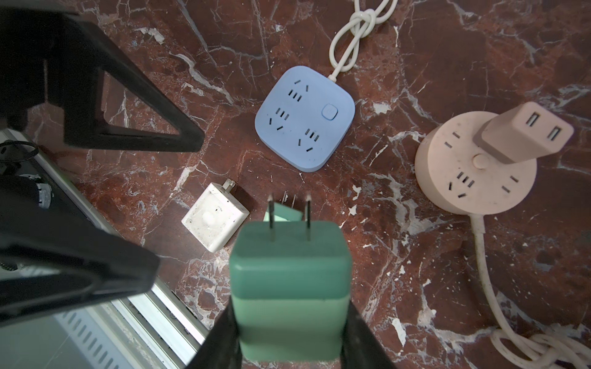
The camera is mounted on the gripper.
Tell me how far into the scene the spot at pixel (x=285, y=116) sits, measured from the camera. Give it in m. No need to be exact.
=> 0.24 m.
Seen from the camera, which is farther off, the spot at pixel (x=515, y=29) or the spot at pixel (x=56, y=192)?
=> The spot at pixel (x=56, y=192).
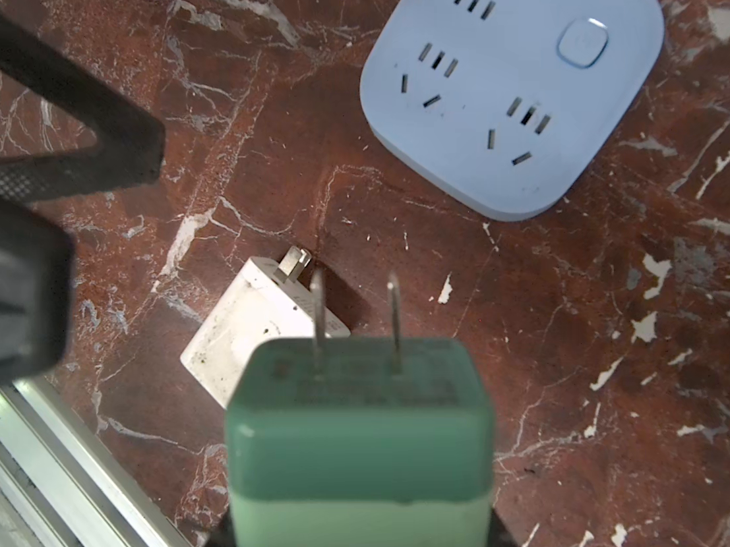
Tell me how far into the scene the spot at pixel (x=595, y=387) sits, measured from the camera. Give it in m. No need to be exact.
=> 0.20 m.
